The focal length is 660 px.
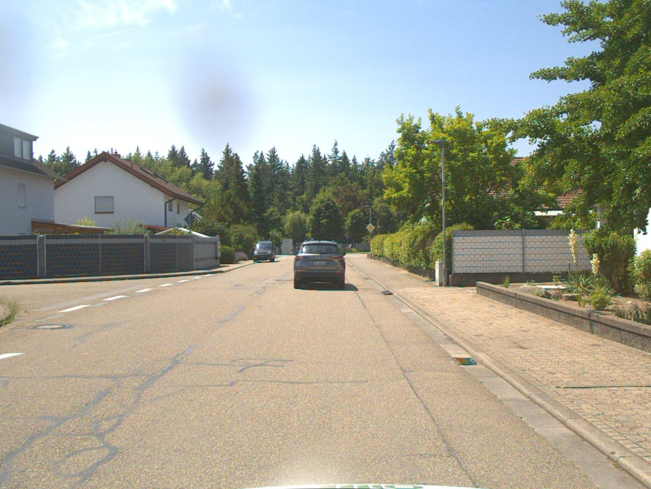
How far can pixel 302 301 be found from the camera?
56.8ft

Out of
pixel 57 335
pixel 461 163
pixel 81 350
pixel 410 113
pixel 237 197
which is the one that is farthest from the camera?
pixel 237 197

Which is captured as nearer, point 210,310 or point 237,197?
point 210,310

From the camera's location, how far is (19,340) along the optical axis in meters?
10.9

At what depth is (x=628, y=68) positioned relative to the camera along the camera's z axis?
10189mm

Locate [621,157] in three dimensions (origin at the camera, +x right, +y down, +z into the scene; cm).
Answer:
(516, -145, 1137)

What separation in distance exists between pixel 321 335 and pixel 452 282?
12.6 metres

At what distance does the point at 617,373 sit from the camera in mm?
7466

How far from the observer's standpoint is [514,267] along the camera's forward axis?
22748 mm

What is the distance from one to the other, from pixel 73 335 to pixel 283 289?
11.2 m

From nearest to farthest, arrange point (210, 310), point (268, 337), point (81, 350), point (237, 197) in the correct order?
point (81, 350) < point (268, 337) < point (210, 310) < point (237, 197)

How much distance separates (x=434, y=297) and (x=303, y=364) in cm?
1025

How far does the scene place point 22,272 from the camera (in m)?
30.2

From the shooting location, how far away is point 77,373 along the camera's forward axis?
790 cm

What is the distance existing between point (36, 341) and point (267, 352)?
161 inches

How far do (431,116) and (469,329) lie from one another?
1863 centimetres

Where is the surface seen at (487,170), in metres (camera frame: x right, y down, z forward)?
(6.59, -2.86, 26.63)

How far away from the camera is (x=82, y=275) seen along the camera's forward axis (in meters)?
31.4

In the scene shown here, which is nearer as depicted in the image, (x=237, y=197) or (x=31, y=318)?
(x=31, y=318)

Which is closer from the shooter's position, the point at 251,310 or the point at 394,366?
the point at 394,366

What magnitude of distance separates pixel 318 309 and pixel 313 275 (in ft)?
21.8

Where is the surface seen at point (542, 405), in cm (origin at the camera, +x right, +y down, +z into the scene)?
(208, 146, 626)

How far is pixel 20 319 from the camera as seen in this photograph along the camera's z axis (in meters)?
13.8
